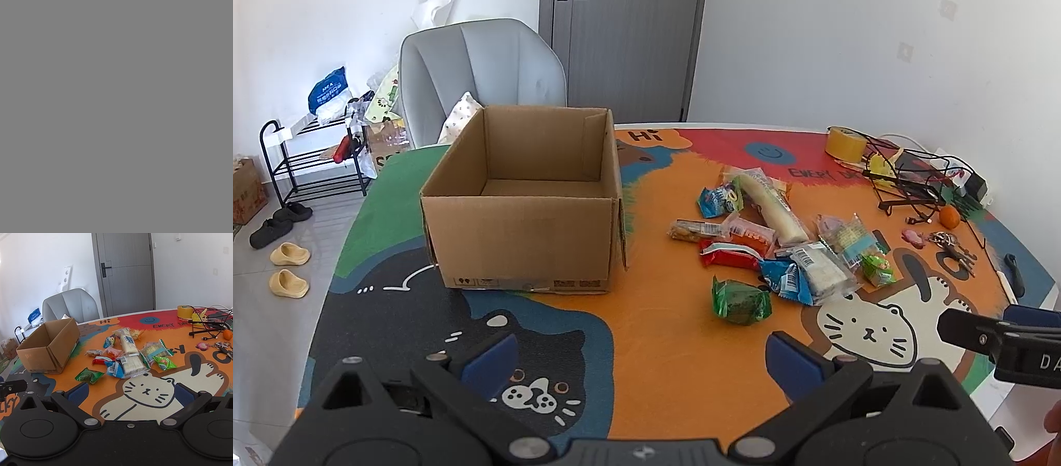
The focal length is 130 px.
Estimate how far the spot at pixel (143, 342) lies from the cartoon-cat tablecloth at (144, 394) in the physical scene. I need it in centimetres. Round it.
~21 cm

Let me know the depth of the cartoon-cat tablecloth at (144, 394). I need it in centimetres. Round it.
27 cm from the camera.

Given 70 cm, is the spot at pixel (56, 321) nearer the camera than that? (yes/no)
yes

